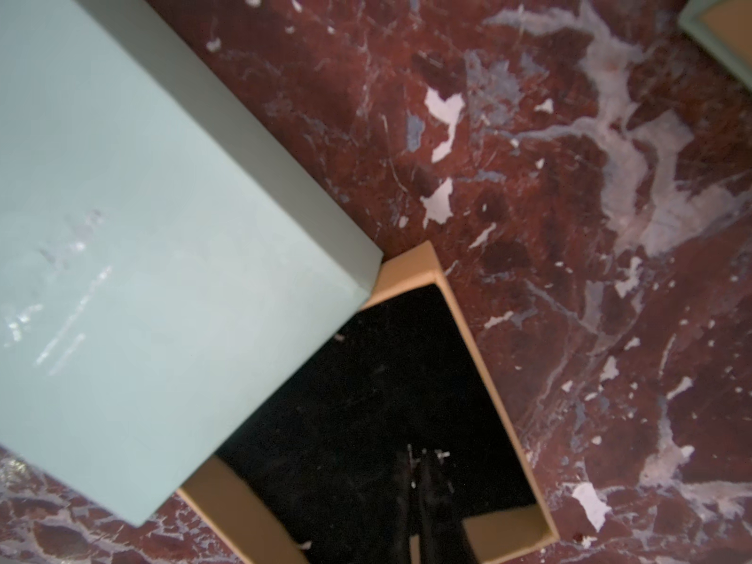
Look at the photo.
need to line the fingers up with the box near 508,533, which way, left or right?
right
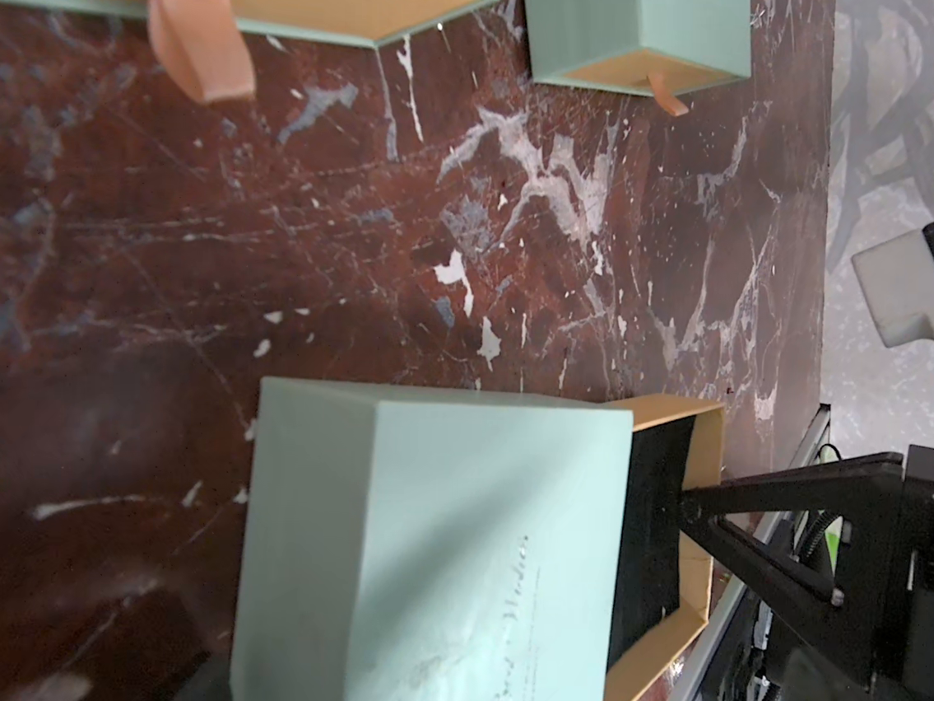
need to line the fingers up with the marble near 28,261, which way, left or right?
left
